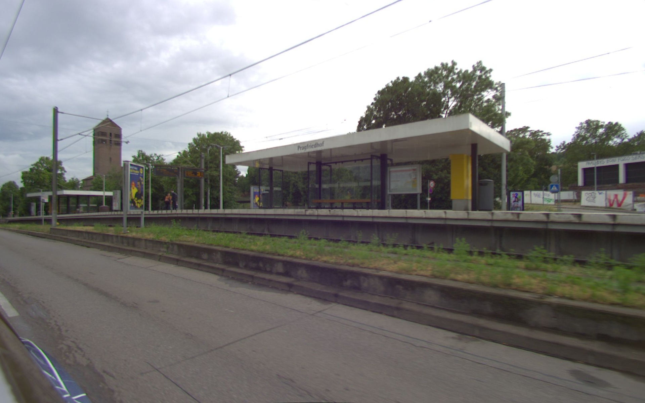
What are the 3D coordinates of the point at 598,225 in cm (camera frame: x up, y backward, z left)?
(-54, -736, -617)

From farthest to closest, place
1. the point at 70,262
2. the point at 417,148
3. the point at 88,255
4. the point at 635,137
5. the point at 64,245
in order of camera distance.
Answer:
1. the point at 635,137
2. the point at 64,245
3. the point at 417,148
4. the point at 88,255
5. the point at 70,262

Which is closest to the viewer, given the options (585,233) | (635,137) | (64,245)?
(585,233)

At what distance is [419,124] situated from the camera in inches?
404

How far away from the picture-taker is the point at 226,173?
2163 inches

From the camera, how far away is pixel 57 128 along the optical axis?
20661 millimetres

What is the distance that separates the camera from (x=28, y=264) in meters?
9.12

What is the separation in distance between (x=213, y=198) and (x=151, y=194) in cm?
2634

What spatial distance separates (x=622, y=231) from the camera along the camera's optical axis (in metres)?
7.54

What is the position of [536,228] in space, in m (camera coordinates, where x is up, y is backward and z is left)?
(-0.71, -8.59, -5.62)

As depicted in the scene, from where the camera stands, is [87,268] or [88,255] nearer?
[87,268]

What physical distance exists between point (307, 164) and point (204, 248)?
385 inches

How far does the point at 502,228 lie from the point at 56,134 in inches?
964

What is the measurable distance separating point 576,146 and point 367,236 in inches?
3442

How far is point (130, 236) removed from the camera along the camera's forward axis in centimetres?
1140

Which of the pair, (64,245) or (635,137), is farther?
(635,137)

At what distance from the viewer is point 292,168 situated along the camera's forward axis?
19200 mm

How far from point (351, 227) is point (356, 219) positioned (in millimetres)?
869

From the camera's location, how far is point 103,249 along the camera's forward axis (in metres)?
12.1

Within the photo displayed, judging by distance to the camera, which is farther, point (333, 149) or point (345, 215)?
point (333, 149)

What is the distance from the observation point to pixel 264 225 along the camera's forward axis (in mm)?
15465

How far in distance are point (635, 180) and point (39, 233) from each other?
244ft

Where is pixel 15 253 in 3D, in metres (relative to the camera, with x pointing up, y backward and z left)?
(-1.78, -11.61, 10.46)
